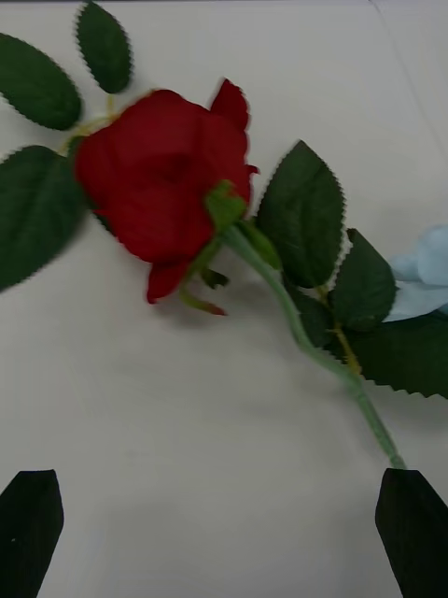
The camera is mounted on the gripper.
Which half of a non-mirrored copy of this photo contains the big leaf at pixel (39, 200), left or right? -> Left.
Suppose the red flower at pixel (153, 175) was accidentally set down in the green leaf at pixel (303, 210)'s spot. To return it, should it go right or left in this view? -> Left.
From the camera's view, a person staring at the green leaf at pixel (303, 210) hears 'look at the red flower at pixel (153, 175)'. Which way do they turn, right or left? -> Left.
